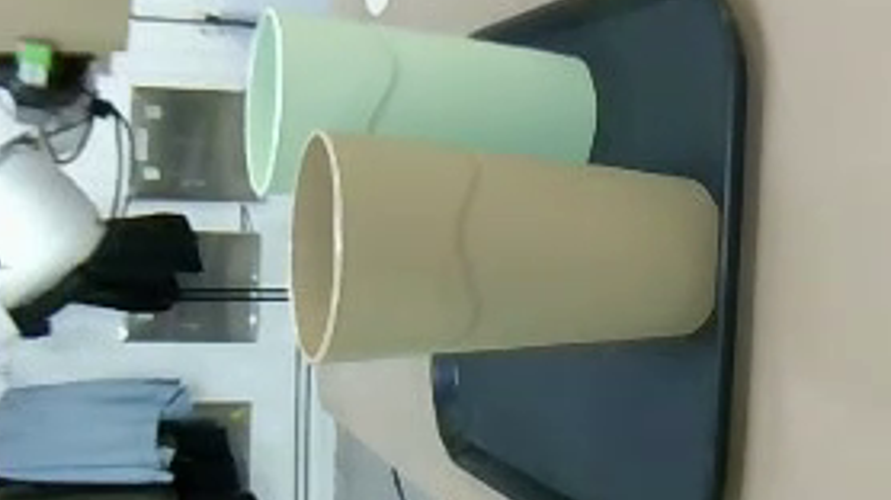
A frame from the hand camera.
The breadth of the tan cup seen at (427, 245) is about 7.0 cm.
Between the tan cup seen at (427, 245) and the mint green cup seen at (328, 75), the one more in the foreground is the tan cup.
